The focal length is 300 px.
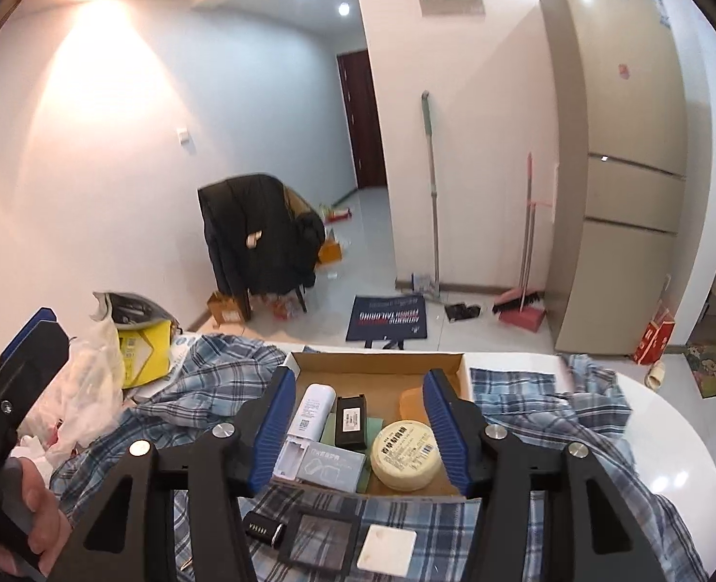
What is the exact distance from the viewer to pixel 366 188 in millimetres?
4316

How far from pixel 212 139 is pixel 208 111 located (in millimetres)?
232

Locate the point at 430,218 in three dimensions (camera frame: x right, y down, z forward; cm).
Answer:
(40.2, -40.1, 158.9)

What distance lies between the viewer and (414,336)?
1524 mm

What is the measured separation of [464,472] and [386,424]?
0.287 m

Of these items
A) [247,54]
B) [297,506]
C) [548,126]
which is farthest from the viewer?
[247,54]

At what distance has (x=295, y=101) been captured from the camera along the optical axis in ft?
8.786

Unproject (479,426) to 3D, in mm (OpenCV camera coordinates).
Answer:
(37, 41, 78)

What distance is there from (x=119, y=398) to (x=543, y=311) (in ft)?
5.774

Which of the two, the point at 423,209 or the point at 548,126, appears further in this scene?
the point at 423,209

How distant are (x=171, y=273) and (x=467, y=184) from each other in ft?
6.013

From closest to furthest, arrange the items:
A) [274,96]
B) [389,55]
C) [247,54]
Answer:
1. [389,55]
2. [247,54]
3. [274,96]

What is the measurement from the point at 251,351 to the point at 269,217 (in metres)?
1.062

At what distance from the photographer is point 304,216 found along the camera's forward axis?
4.653 feet

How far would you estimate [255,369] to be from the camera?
402mm

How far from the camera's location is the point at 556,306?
1255 millimetres

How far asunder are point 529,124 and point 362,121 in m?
3.189

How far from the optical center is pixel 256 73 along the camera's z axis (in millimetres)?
2053

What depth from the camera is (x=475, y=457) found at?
67 millimetres

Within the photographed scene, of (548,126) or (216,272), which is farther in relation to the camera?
(216,272)

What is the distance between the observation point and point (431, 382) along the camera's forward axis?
4.19 inches

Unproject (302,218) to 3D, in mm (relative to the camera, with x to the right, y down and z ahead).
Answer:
(-274, -358, 1420)
